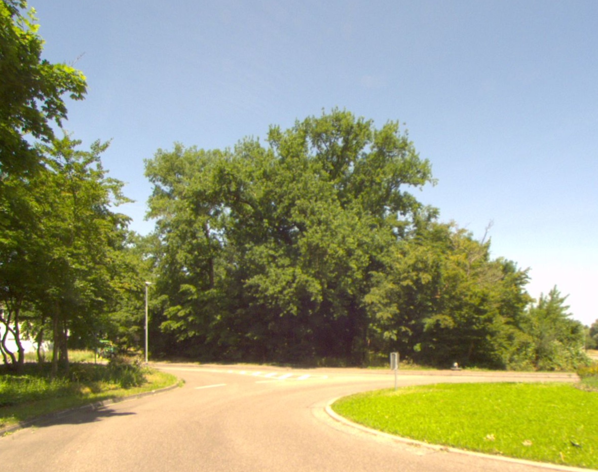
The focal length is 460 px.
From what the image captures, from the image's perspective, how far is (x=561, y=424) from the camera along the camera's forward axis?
7185 mm

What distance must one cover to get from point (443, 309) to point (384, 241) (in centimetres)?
678

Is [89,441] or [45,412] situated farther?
[45,412]

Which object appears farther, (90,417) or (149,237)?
(149,237)

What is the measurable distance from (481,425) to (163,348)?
121 feet

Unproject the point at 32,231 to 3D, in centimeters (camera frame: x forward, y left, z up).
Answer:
(1163, 647, 5)

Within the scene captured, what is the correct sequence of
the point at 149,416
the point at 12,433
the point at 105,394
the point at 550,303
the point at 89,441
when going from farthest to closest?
the point at 550,303, the point at 105,394, the point at 149,416, the point at 12,433, the point at 89,441

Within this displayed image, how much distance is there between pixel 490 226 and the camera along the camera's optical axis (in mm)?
30435

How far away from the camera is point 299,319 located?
1332 inches

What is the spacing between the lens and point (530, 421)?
752 centimetres

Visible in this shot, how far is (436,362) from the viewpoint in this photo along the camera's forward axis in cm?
2754

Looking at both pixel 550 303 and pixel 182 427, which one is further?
pixel 550 303

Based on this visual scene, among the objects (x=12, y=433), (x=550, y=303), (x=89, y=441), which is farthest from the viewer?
(x=550, y=303)

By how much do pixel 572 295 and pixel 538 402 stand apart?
3112 centimetres

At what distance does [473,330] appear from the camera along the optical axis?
2625 centimetres

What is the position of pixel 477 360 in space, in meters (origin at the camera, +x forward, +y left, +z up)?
(29.62, -11.97, -8.17)

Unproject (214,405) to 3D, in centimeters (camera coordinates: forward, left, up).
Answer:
(1178, 228, -452)

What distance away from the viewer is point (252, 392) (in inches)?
586

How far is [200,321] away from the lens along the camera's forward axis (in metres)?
35.3

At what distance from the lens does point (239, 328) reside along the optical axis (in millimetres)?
37854

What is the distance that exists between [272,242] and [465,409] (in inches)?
985

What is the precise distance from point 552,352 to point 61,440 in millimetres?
30461

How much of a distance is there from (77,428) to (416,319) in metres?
24.1
